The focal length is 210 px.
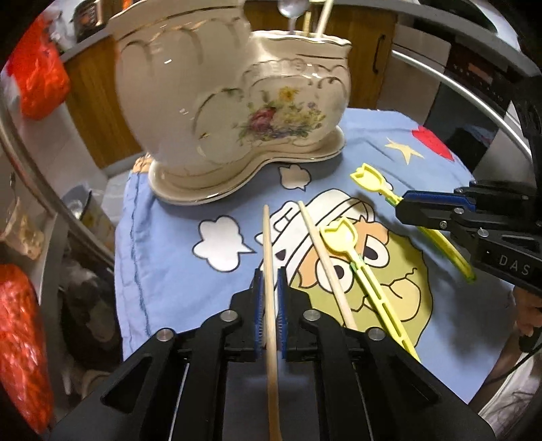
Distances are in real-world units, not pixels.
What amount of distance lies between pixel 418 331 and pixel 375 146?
19.5 cm

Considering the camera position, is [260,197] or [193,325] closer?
[193,325]

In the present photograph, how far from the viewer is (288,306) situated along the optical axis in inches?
3.33

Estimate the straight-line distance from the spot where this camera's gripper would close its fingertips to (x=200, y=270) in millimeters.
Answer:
47

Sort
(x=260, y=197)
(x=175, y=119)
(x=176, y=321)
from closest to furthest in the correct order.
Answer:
1. (x=175, y=119)
2. (x=176, y=321)
3. (x=260, y=197)

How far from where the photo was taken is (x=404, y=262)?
13.5 cm

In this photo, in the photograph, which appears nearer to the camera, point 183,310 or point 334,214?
point 183,310

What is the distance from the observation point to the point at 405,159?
201mm

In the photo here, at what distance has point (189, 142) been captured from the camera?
103 mm

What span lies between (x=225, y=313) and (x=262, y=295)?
23 millimetres

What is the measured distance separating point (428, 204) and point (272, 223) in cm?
11.2

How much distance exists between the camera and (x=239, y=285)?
0.126m

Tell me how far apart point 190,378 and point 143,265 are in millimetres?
105

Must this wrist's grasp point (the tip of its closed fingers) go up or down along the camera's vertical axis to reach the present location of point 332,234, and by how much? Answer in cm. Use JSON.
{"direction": "up", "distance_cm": 2.7}

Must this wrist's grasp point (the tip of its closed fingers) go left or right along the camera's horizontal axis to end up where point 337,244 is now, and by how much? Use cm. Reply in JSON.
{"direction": "right", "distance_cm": 4.6}

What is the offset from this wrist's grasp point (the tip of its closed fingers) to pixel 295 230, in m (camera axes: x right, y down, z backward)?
(0.018, -0.030, -0.019)

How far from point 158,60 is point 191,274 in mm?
126

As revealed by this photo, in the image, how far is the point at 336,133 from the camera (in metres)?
0.187

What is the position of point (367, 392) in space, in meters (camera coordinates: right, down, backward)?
(0.033, 0.058, -0.048)

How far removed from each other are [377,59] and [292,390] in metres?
0.777

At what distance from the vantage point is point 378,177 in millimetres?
149

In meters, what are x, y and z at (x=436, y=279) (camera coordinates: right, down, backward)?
(0.132, 0.044, -0.125)

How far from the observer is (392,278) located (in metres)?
0.127

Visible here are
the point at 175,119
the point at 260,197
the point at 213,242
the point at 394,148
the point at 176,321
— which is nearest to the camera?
the point at 175,119

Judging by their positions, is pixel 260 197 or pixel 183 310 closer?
pixel 183 310

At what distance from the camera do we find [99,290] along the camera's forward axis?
0.417 meters

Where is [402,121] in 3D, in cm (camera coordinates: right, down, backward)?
(21.5, -16.8, -26.3)
